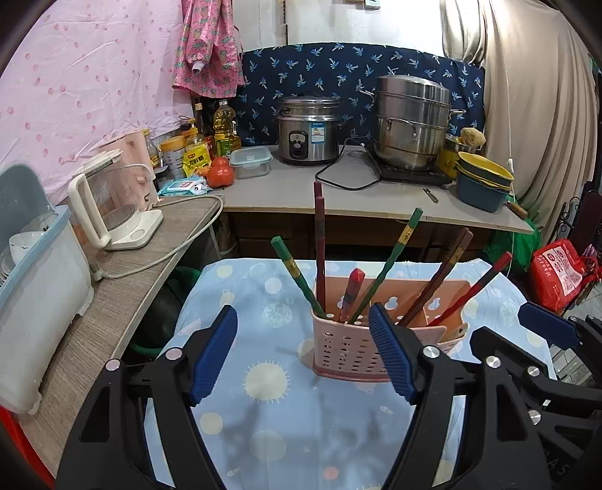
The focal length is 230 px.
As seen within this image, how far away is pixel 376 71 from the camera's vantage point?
2.560 feet

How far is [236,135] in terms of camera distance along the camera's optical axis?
86.4 cm

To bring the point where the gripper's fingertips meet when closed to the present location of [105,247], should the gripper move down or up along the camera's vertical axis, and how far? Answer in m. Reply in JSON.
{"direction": "up", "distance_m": 0.028}

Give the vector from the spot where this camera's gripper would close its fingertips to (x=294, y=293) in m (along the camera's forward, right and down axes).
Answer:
(0.266, -0.013, 0.050)

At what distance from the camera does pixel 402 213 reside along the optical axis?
1.885ft

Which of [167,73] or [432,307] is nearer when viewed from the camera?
[432,307]

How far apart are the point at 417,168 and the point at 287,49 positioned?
2.534ft

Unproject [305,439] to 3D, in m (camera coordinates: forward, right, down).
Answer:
(0.217, 0.005, 0.246)

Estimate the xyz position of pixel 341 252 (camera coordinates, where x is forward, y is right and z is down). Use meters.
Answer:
(1.024, 0.177, 0.034)

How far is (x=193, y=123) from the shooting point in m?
0.688

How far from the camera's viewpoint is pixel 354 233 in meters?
0.748

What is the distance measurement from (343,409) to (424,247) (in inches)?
27.57

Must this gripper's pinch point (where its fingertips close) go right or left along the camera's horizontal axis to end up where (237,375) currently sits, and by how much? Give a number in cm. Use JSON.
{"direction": "left", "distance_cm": 9.3}

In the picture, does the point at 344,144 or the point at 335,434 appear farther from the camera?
the point at 344,144

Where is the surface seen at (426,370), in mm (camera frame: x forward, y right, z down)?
(65, 45, 45)

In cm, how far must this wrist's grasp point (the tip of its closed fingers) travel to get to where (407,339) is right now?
6.6

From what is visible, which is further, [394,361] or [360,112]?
[360,112]

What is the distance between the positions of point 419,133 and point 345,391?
0.727 m

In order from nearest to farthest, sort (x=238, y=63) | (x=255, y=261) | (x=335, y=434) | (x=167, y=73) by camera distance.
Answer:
1. (x=335, y=434)
2. (x=255, y=261)
3. (x=167, y=73)
4. (x=238, y=63)

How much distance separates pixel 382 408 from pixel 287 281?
26.4 centimetres

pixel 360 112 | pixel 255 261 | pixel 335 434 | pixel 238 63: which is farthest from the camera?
pixel 360 112

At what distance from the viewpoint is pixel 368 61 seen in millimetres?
755

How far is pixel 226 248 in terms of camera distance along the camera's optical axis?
2.766 feet

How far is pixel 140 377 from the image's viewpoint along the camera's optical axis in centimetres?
6.1

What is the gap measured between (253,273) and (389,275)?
0.886 ft

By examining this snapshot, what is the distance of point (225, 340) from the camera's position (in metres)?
0.096

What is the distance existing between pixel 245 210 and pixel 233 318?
0.543 m
